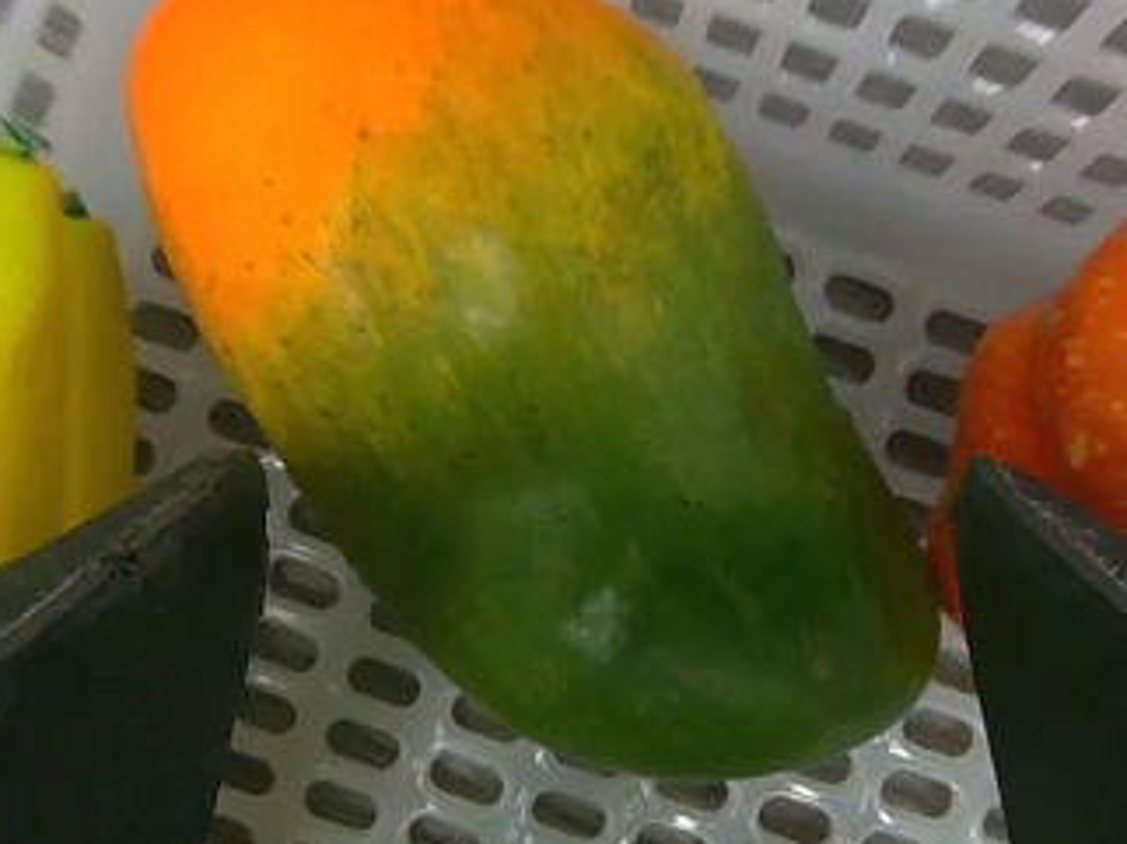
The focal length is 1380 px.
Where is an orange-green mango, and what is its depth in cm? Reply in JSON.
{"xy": [523, 369], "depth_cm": 14.0}
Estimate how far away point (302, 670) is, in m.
0.199
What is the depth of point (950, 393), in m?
0.204
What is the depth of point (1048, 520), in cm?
12.4
